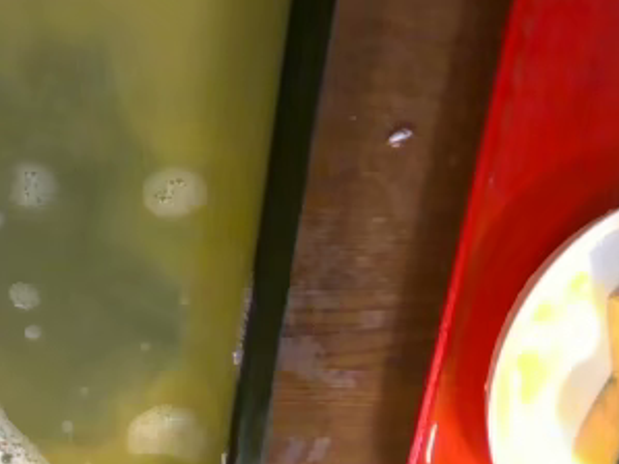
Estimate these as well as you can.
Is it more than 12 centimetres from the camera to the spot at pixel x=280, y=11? yep
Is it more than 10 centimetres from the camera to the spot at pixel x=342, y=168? yep
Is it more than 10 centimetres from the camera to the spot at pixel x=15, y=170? yep
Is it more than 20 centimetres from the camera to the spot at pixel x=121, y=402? yep
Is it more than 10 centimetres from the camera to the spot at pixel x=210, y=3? yep
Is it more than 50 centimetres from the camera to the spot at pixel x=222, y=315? nope
